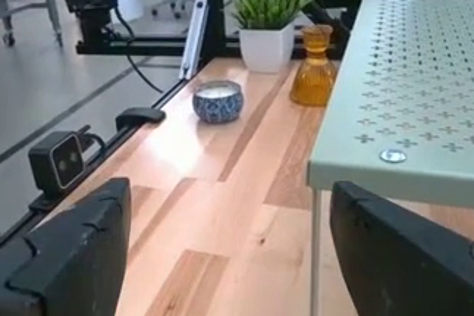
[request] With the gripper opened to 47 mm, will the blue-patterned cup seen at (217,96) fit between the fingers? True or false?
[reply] false
